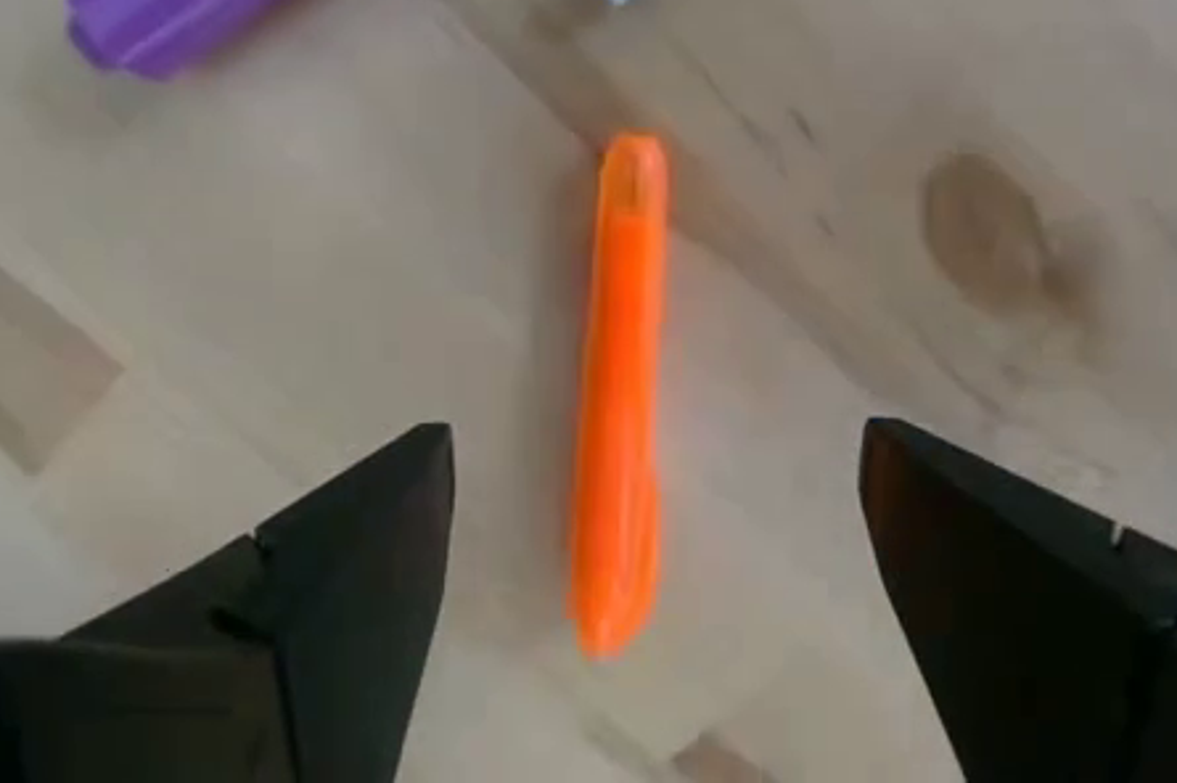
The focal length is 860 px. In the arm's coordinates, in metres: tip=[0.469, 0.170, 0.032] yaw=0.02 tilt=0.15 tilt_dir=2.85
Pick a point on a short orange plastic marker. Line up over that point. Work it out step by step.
Short orange plastic marker: pixel (620, 392)
Where the gripper would land: (677, 361)
Gap right in the image ~ -0.008 m
Gap up in the image ~ -0.003 m
Image right, in the arm's axes = (cos(yaw), sin(yaw)) = (cos(0.02), sin(0.02)) = (1.000, 0.020)
Image up, in the arm's axes = (-sin(yaw), cos(yaw)) = (-0.020, 1.000)
Move = gap right * image right + gap up * image up = -0.008 * (1.000, 0.020) + (-0.003) * (-0.020, 1.000) = (-0.008, -0.003) m
Target = tip + move = (0.469, 0.170) + (-0.008, -0.003) = (0.461, 0.167) m
Distance to move = sqrt((-0.008)**2 + (-0.003)**2) = 0.009 m
Already lined up (within 0.02 m)? 0.009 < 0.02, so yes
